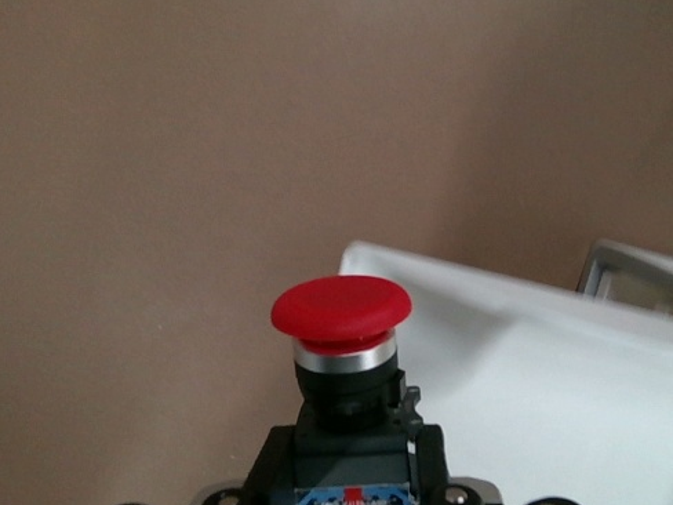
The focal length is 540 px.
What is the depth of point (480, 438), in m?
0.29
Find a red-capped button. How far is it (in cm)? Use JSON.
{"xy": [341, 312], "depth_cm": 13.7}
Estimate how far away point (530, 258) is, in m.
0.36
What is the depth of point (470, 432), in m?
0.29
